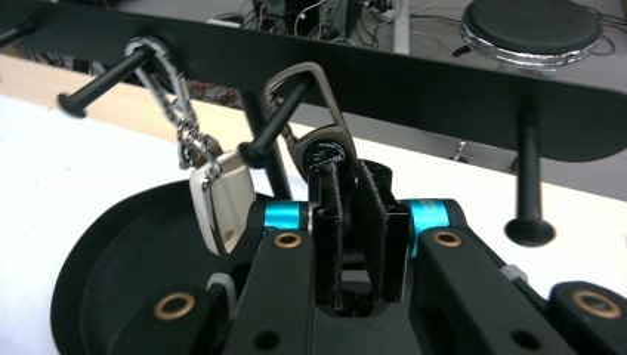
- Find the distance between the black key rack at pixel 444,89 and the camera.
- 0.094 metres
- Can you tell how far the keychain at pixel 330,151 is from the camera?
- 0.101 metres
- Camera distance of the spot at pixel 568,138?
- 0.091 metres
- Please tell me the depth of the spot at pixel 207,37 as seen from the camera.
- 0.112 metres
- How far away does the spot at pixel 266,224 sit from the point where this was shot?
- 0.086 metres
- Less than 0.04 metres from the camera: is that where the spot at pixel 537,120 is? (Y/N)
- N
